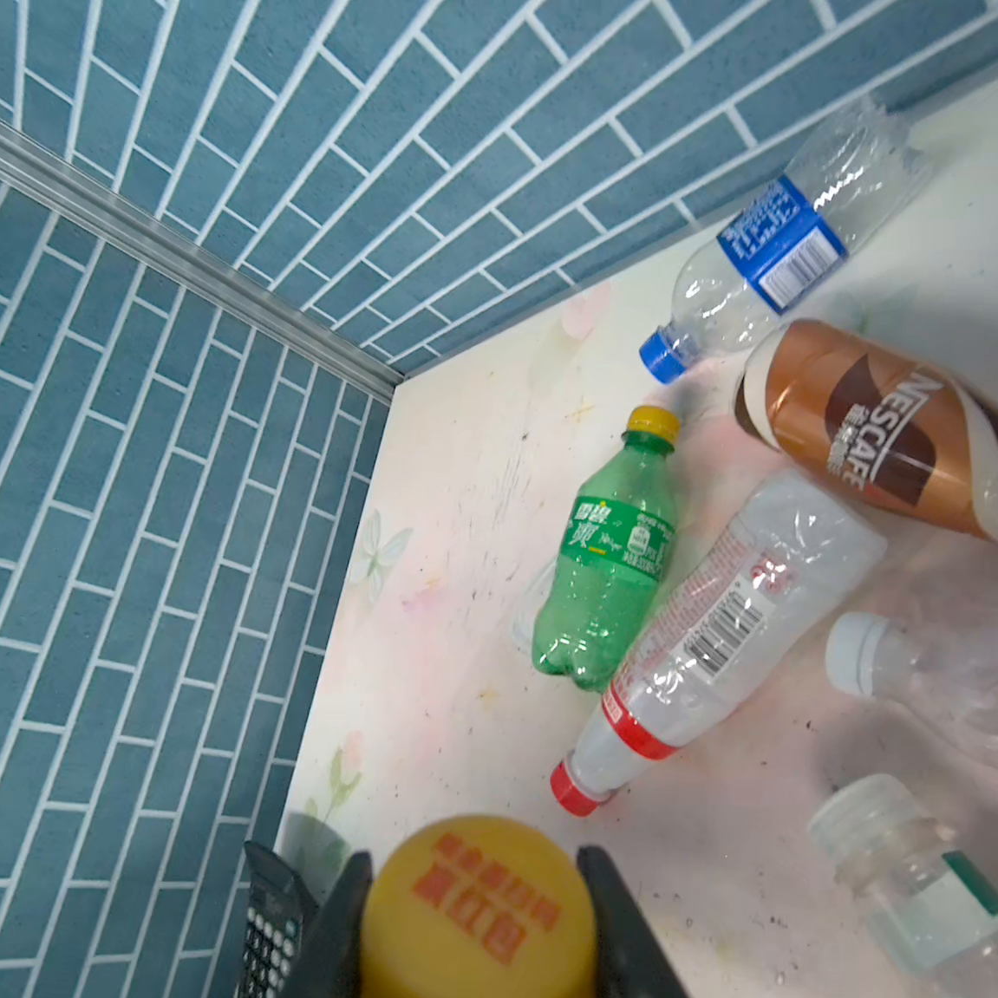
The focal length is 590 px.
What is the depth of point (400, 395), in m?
0.731
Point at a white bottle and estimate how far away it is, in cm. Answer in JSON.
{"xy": [795, 551], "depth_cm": 21.1}
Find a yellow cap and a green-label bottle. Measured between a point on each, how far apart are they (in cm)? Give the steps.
Yellow cap: at (477, 937), depth: about 7.1 cm
Green-label bottle: at (622, 522), depth: about 32.4 cm
Offset across the image: about 10.0 cm
Depth offset = 32.4 - 7.1 = 25.3 cm
Straight-line distance = sqrt(offset across the image^2 + depth offset^2) = sqrt(10.0^2 + 25.3^2) = 27.2 cm
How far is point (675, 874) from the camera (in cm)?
29.7
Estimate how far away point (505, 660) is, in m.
0.443
